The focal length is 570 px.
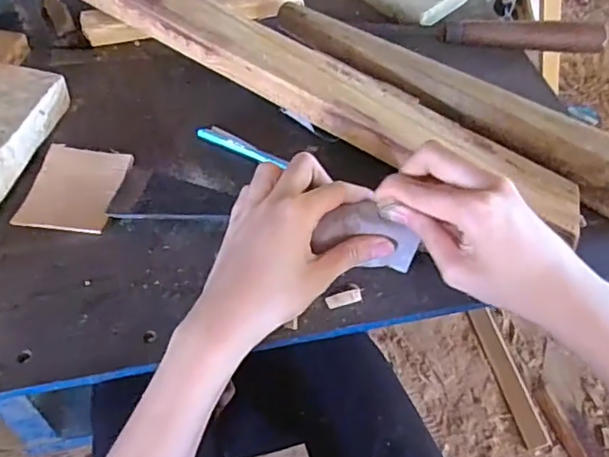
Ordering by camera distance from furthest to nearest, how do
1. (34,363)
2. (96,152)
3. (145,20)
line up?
(145,20)
(96,152)
(34,363)

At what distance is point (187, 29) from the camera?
46.7 centimetres

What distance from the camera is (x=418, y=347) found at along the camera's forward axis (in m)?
1.178

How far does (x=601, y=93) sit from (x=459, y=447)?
127.4 cm

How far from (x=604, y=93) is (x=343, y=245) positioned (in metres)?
1.733

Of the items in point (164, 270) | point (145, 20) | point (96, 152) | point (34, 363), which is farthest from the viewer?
point (145, 20)

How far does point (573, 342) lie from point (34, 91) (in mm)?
407

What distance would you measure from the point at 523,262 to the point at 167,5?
35.7 centimetres

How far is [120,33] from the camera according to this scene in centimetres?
51.1

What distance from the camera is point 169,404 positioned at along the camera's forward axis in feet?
0.979

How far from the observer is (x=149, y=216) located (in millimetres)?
400

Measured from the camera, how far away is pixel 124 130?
1.488 feet

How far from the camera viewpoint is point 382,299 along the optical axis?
14.77 inches

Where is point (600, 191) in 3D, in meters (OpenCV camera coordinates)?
(0.223, -0.028, 0.414)

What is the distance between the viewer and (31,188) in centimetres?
40.6

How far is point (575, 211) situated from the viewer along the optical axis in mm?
395

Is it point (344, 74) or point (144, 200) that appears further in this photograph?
point (344, 74)

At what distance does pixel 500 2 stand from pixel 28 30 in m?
1.348

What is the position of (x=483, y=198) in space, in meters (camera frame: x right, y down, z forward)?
(0.097, -0.016, 0.303)

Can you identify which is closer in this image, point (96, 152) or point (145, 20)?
point (96, 152)

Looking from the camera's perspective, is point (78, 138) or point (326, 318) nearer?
point (326, 318)

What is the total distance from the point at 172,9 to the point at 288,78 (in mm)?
127

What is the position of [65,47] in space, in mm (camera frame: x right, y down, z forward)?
(-217, -165, 519)
